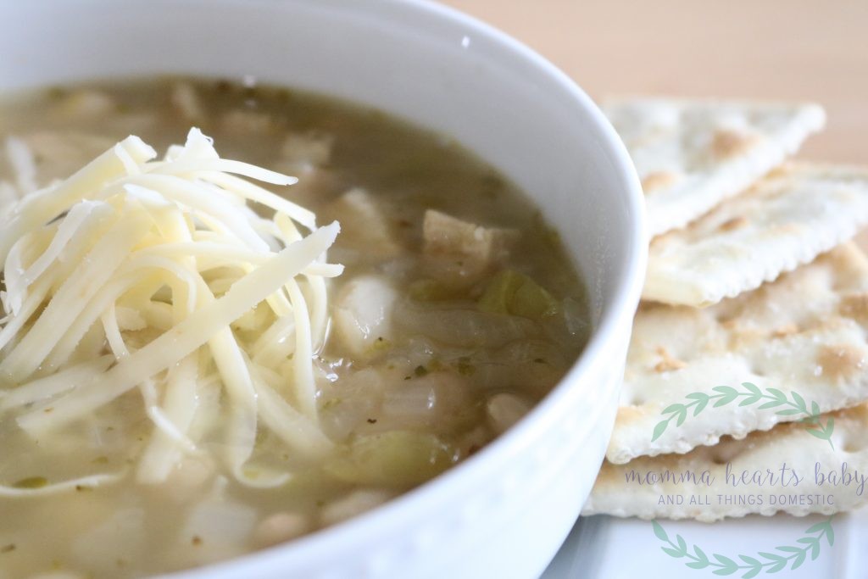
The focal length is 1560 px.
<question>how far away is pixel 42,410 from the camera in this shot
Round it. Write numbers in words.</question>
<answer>ten inches</answer>
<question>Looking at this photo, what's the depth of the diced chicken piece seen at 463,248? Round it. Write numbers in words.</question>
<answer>eleven inches</answer>
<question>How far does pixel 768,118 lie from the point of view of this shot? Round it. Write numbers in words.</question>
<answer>thirteen inches</answer>
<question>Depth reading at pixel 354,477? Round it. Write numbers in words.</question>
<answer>nine inches</answer>
